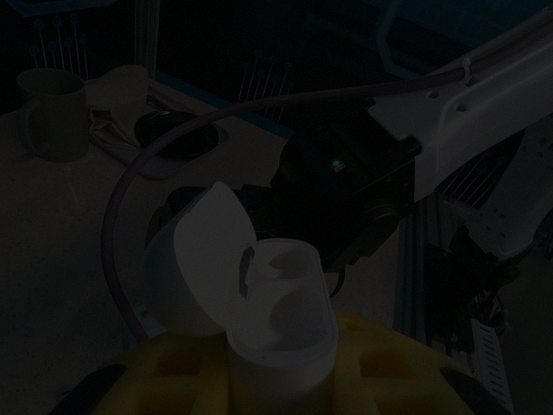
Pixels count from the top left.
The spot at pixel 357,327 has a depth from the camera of 8.0 cm.
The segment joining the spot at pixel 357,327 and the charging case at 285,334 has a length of 2.1 cm.
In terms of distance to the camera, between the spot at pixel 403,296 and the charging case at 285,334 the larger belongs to the spot at pixel 403,296.
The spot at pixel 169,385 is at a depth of 6.1 cm.
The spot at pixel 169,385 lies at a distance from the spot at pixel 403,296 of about 52.5 cm.
